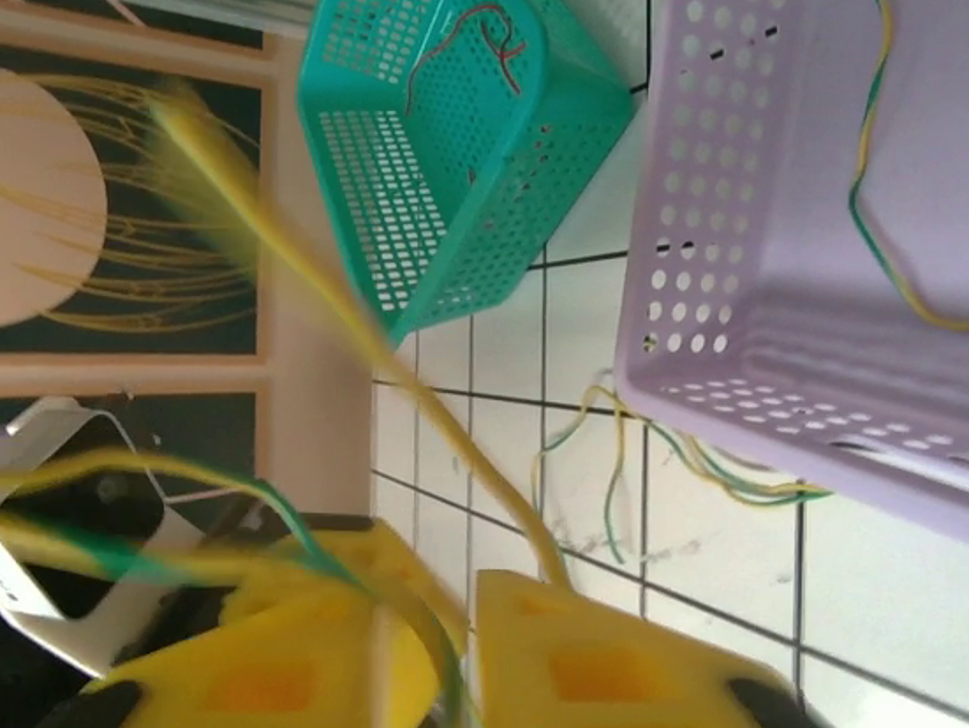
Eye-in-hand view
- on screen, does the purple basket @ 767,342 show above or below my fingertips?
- Above
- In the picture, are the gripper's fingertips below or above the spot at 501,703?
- Above
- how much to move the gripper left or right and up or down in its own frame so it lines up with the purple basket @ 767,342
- 16.9 cm right and 7.6 cm down
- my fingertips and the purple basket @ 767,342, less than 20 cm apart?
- No
